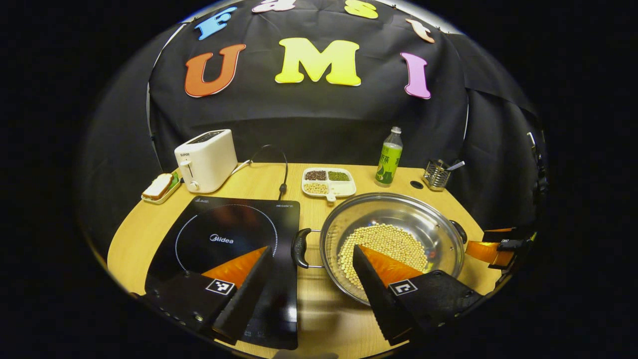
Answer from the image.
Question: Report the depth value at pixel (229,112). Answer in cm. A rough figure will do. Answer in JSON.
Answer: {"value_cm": 53}

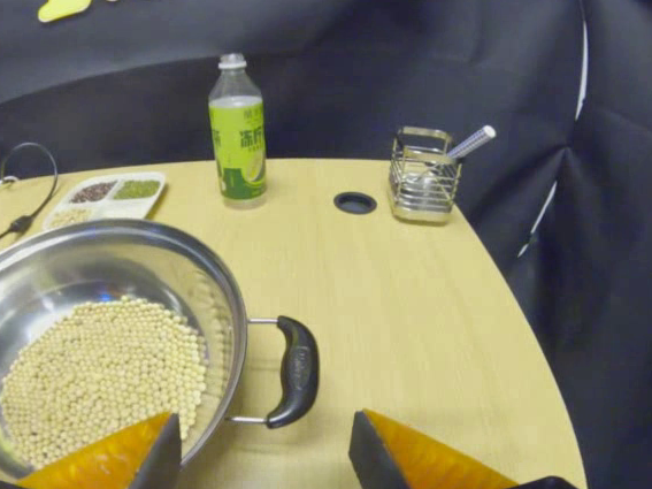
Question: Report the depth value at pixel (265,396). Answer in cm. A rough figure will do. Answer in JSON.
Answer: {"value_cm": 25}

